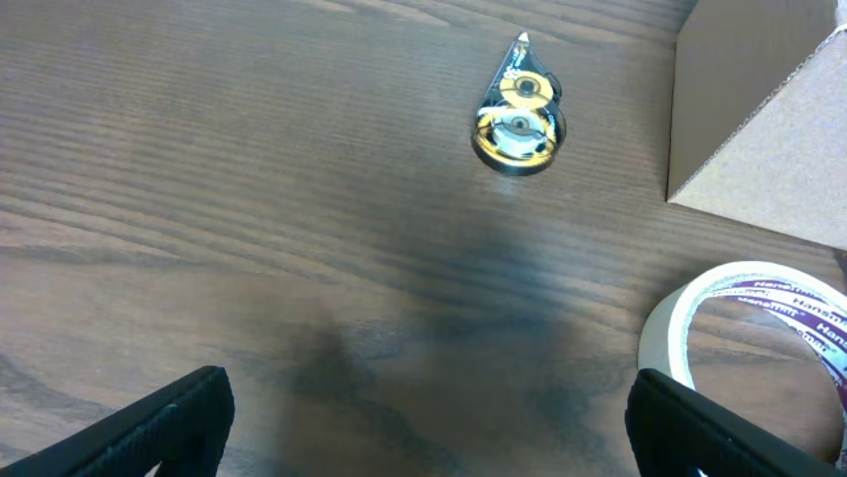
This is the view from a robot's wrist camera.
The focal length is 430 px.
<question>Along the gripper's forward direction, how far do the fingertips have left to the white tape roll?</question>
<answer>0.078 m</answer>
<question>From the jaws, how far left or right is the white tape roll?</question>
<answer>right 0.141 m</answer>
